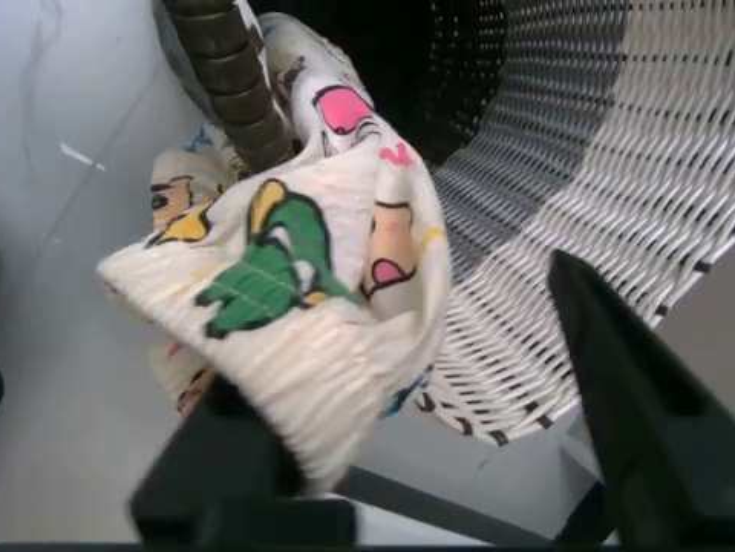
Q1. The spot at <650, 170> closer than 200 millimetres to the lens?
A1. No

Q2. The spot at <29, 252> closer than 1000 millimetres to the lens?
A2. Yes

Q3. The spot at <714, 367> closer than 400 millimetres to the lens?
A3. No

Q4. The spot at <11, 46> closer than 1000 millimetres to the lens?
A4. Yes

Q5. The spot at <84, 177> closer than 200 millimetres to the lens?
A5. No

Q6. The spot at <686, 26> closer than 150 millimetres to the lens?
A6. No

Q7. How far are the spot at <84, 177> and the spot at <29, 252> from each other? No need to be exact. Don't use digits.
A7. One hundred nine millimetres

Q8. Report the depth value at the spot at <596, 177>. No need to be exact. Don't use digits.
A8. Three hundred eighty-nine millimetres

